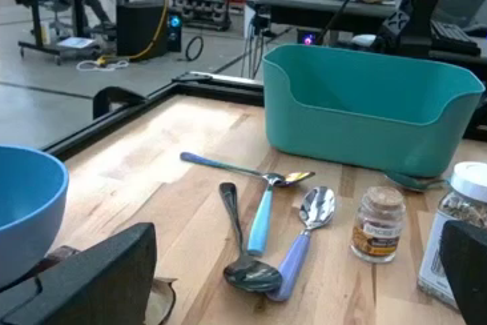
> From the fingertips, how far forward (along the gripper axis) is the small spice jar at (x=379, y=221)? (Unit: inches) Digits only.
8.8
> how far sideways is the small spice jar at (x=379, y=221) from the tool tip
(Unit: inches)
3.5 right
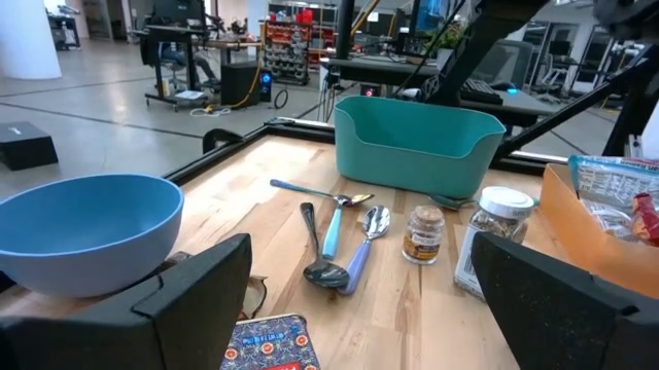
> From the fingertips, how far forward (along the gripper axis) is the small spice jar at (x=422, y=239)? (Unit: inches) Digits only.
8.7
> how far sideways is the small spice jar at (x=422, y=239) from the tool tip
(Unit: inches)
3.4 right
